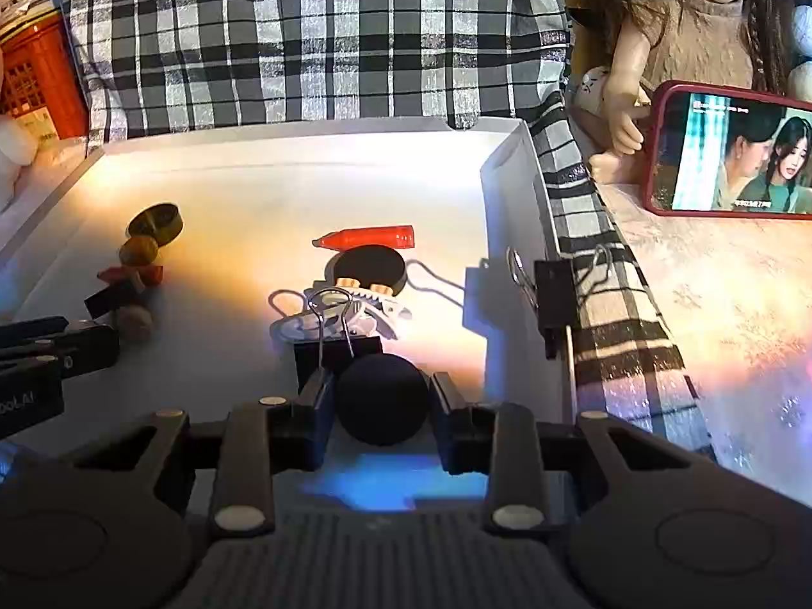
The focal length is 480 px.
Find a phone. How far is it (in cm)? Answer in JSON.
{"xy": [748, 150], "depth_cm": 21.1}
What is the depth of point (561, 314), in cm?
15.8
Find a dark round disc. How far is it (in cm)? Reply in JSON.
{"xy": [383, 400], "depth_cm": 13.7}
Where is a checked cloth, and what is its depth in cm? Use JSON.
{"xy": [323, 0], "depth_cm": 29.9}
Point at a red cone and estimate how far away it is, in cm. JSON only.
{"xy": [367, 238], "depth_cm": 23.6}
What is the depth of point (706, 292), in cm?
19.6
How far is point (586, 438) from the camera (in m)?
0.076
